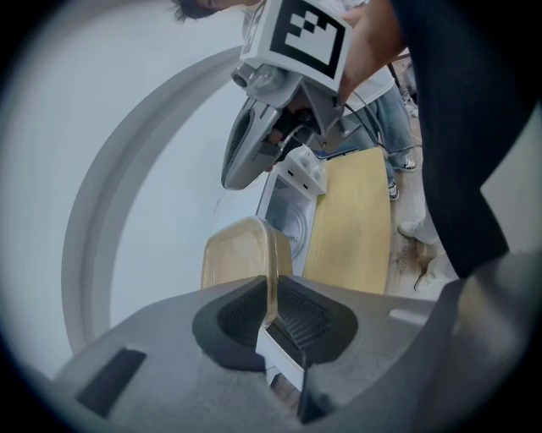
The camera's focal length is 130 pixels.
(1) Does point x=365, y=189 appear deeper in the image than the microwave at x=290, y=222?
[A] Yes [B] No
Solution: B
